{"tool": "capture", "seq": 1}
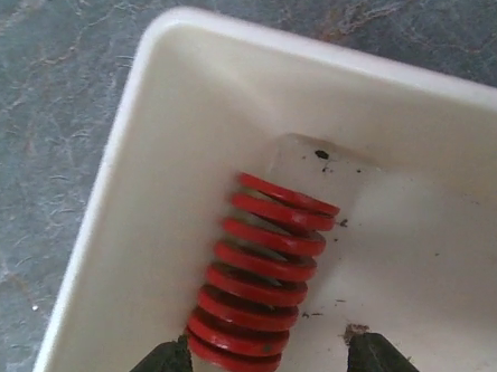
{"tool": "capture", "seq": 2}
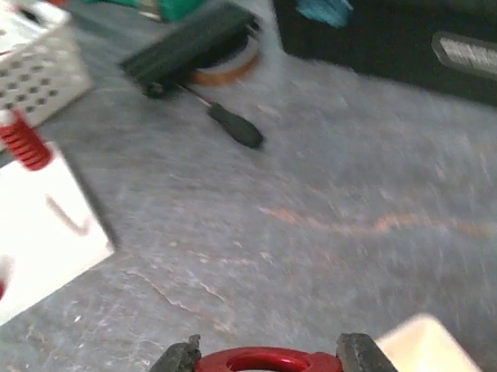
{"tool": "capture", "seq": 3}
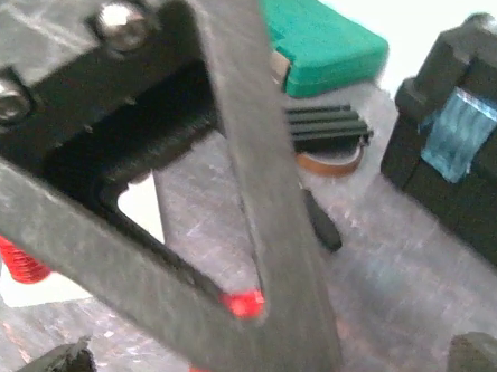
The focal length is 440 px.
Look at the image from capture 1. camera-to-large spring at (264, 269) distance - 11.1 cm
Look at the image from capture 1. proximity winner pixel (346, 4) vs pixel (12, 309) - pixel (346, 4)
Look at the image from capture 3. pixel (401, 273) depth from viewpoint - 39.2 cm
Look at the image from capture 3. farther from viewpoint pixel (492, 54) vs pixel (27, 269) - pixel (492, 54)
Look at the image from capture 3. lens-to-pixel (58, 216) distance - 6.8 cm
